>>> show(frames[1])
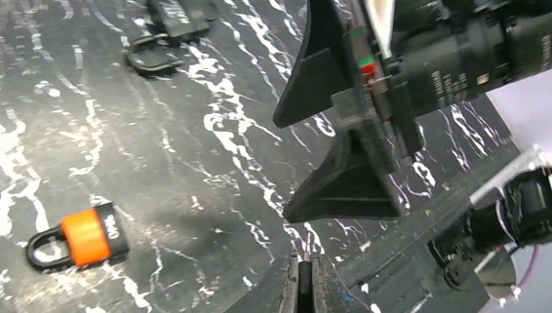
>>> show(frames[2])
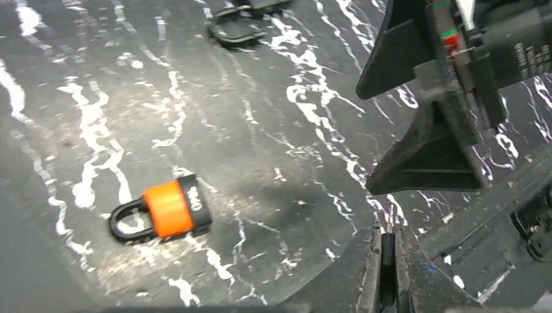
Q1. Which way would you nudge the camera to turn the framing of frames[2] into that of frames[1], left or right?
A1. right

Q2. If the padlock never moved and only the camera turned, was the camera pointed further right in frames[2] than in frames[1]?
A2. no

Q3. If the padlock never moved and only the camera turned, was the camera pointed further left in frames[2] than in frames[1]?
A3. yes

